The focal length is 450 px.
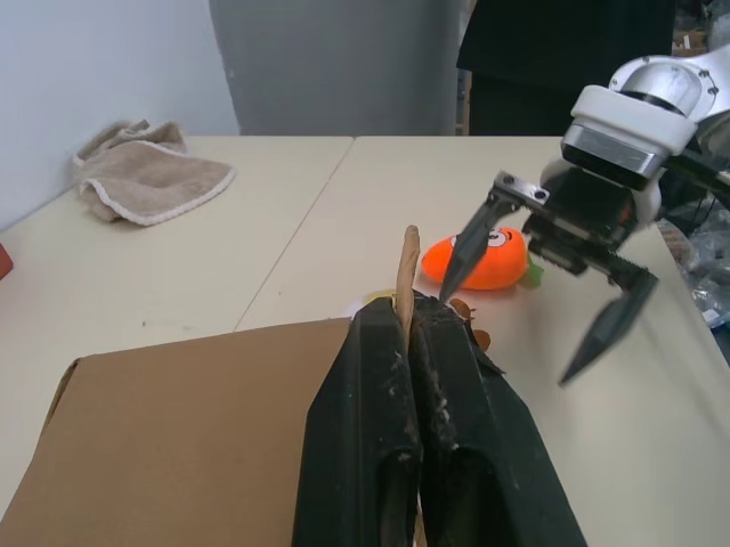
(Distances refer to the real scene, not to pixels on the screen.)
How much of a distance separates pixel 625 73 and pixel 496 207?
0.366ft

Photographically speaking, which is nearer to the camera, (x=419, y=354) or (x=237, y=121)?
(x=419, y=354)

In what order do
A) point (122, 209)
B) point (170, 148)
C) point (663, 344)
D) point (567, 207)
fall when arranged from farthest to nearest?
point (170, 148) → point (122, 209) → point (663, 344) → point (567, 207)

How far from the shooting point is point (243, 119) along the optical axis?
40.68 inches

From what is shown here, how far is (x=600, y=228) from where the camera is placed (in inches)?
8.31

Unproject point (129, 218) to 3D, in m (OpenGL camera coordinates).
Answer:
(-0.283, 0.070, -0.542)

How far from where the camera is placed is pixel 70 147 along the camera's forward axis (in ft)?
2.136

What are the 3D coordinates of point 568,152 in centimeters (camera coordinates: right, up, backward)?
(8.7, 5.3, -19.1)

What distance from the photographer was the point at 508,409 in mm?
62

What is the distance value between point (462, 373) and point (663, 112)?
165mm

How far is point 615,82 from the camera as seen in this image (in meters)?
0.256

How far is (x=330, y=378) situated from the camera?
0.069m

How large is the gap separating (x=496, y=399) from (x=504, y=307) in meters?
0.345

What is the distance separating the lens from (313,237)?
50.8 cm

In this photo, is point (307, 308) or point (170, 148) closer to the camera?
point (307, 308)

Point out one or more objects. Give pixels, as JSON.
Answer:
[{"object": "orange carrot toy", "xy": [488, 259]}]

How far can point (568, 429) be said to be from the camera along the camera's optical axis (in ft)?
0.973

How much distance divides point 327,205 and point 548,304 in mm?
292
